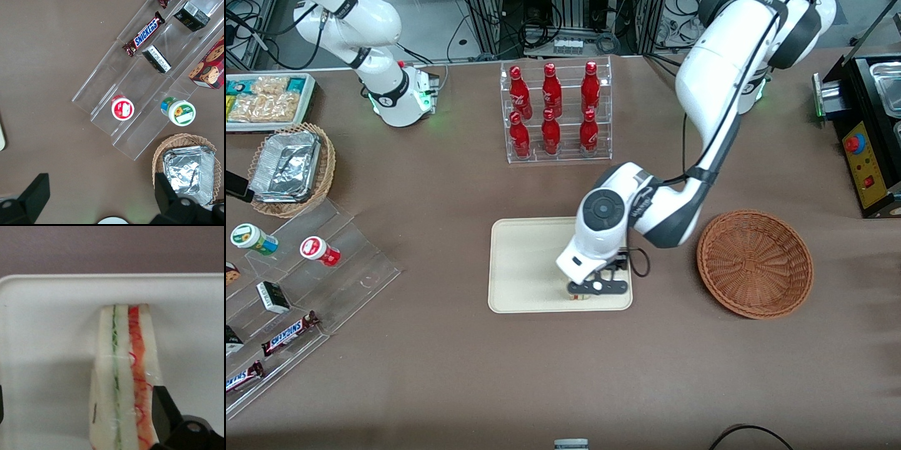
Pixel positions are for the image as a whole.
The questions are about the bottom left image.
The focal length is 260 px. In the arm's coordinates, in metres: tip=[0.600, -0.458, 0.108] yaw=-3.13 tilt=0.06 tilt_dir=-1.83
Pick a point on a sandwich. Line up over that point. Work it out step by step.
Sandwich: at (124, 376)
Where the gripper would land: (84, 346)
Offset right in the image ≈ 0.033 m
Offset up in the image ≈ -0.005 m
Image right, in the arm's axes = (cos(yaw), sin(yaw)) = (cos(-3.13), sin(-3.13)) = (-1.000, -0.012)
Image up, in the arm's axes = (-sin(yaw), cos(yaw)) = (0.012, -1.000)
Move = offset right × image right + offset up × image up = 0.033 × (-1.000, -0.012) + (-0.005) × (0.012, -1.000) = (-0.033, 0.005) m
Goal = tip + move = (0.600, -0.458) + (-0.033, 0.005) = (0.567, -0.453) m
Distance to move = √((-0.033)² + 0.005²) = 0.033 m
Lined up before the move (within 0.02 m)? 0.033 ≥ 0.02, so no
